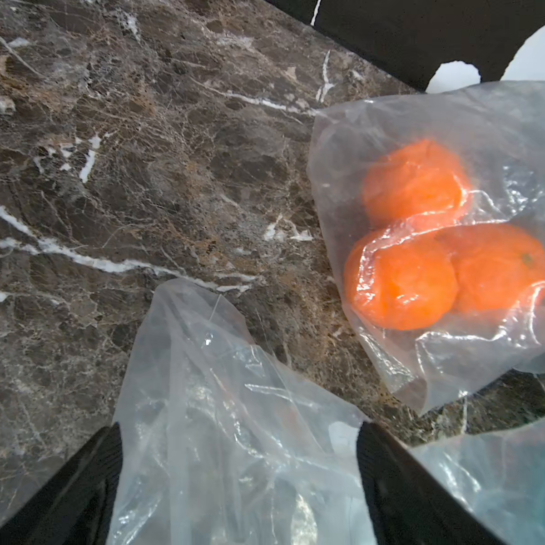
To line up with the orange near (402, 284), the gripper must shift right.
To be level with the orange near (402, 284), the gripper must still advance 4.4 in.
